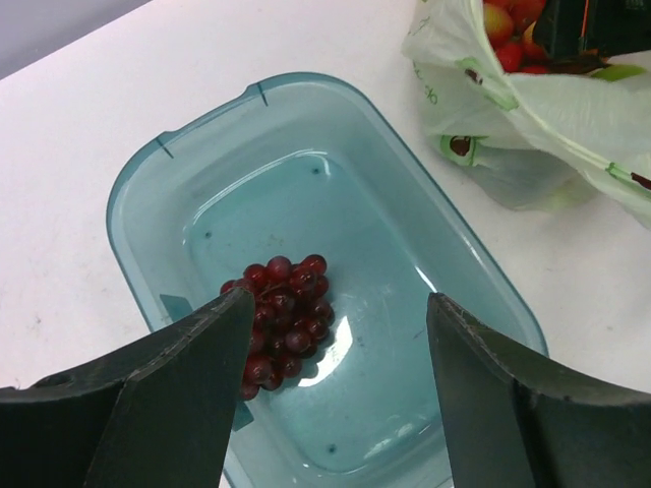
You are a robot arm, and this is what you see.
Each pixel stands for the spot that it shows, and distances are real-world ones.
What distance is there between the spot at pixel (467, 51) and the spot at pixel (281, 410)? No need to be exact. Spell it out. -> Thirty-three centimetres.
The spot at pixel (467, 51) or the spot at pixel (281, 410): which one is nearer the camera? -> The spot at pixel (467, 51).
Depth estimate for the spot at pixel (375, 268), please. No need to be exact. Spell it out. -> Forty-two centimetres.
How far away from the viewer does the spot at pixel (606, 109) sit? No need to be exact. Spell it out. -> Twenty-eight centimetres.
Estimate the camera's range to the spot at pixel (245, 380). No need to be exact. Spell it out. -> Thirty-three centimetres.
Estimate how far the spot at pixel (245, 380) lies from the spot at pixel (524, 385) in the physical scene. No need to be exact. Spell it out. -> Twenty-eight centimetres.
